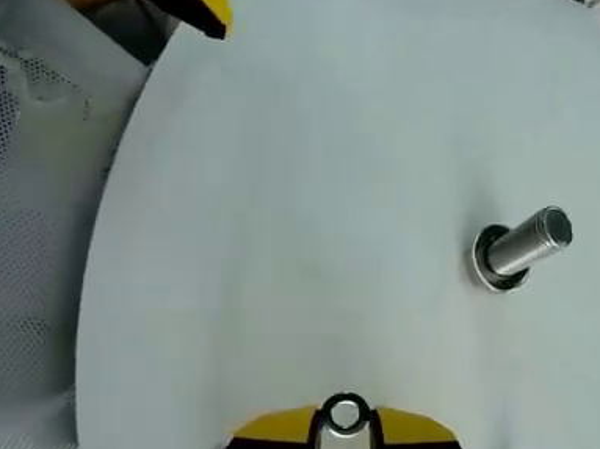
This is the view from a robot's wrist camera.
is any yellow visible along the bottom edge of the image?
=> Yes, on the gripper.
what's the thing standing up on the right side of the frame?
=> It's a silver metal bolt with a threaded end.
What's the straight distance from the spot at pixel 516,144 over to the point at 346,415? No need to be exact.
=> 0.20 m
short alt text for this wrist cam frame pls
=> Metal bolt on a white tabletop
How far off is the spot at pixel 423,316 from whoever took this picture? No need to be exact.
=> 0.15 m
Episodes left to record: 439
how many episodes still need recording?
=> 439 episodes
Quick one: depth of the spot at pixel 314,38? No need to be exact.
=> 0.23 m
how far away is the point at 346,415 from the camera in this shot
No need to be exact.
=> 0.12 m
